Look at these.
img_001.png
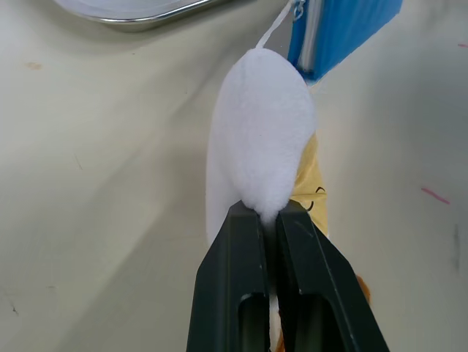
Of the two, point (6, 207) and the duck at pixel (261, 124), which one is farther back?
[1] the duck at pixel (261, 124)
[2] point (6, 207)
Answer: 2
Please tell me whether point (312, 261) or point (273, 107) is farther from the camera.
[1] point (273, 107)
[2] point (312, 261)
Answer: 1
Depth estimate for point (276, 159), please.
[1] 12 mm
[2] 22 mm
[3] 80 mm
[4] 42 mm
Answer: 3
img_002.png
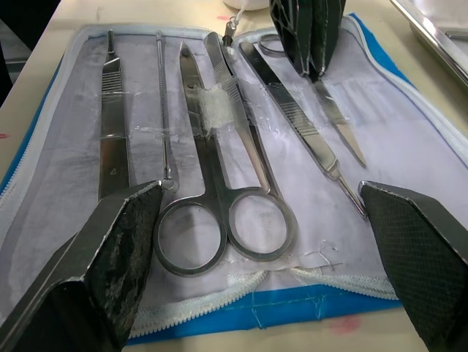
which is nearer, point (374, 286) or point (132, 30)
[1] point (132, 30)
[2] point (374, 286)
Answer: 2
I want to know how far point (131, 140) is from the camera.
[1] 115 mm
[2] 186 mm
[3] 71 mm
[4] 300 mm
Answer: 1
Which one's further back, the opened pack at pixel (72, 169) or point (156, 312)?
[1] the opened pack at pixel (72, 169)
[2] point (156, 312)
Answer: 1
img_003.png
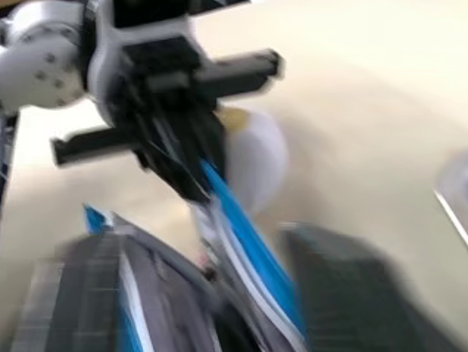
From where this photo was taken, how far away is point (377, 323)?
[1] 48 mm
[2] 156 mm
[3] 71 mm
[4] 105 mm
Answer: 3
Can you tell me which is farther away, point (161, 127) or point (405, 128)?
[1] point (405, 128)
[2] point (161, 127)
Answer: 1
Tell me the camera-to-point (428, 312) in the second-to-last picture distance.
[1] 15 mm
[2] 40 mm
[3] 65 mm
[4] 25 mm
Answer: 3
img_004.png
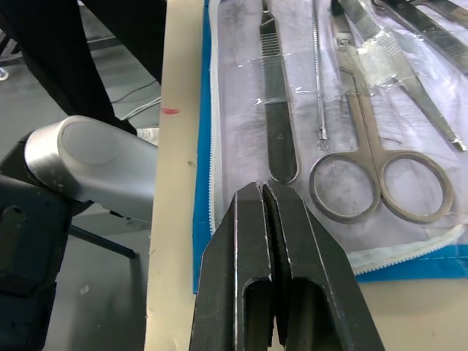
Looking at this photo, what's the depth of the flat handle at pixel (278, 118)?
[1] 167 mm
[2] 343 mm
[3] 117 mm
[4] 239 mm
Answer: 3
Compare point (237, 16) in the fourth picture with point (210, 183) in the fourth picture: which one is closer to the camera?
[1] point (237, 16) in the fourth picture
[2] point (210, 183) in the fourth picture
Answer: 2
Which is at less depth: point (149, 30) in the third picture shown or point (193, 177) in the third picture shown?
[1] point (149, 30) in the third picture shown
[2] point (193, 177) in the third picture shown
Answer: 2
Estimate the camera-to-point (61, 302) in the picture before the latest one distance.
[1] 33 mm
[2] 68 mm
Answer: 2
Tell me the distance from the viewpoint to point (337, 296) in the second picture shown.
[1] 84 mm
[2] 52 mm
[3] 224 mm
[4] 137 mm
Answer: 1
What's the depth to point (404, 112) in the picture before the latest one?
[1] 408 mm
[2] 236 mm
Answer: 1
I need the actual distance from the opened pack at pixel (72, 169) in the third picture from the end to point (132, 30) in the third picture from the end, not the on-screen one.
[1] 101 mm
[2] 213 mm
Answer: 1
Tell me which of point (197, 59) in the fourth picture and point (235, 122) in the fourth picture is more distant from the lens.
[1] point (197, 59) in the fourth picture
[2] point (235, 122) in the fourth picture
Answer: 1
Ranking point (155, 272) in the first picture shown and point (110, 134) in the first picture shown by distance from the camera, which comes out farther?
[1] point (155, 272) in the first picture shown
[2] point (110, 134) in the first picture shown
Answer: 2
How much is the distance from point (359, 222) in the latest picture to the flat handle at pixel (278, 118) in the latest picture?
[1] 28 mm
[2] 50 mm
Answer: 2
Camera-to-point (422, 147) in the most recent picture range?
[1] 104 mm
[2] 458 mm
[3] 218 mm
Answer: 1
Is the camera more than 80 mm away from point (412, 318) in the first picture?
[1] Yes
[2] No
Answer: 1
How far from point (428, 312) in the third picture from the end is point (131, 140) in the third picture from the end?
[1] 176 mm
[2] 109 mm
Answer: 2
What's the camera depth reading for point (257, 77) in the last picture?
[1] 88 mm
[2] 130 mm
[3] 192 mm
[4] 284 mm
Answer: 2
